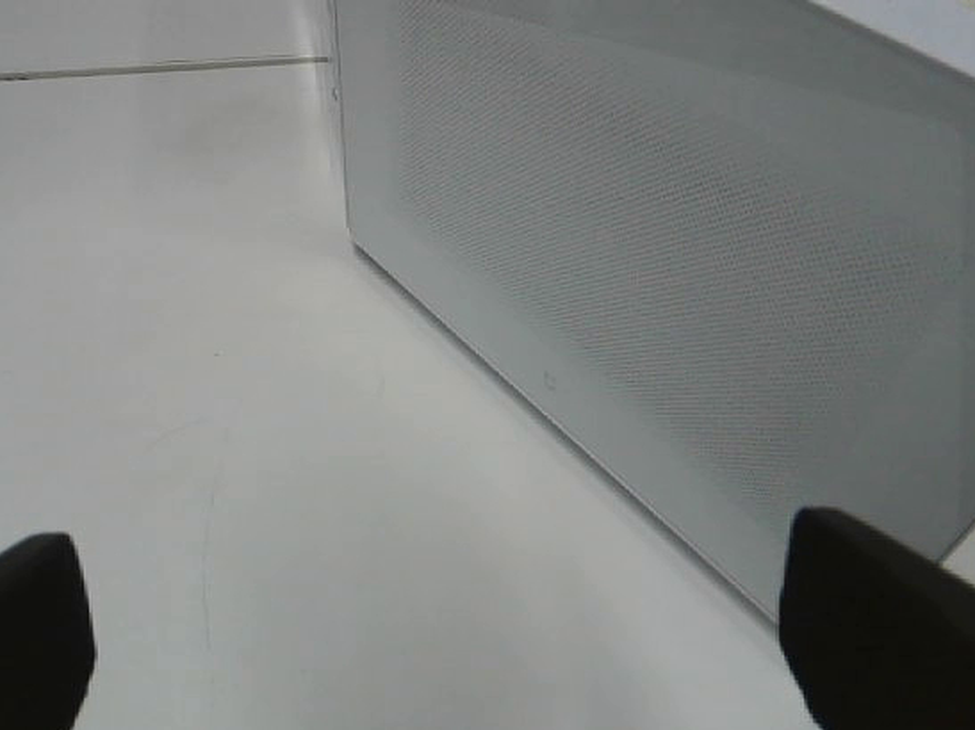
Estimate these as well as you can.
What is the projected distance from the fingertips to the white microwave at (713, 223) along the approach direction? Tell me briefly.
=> About 183mm, forward only.
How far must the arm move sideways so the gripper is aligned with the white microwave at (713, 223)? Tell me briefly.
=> From here, 92mm to the right.
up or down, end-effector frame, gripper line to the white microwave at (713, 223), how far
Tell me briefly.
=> 21mm up in the wrist view.
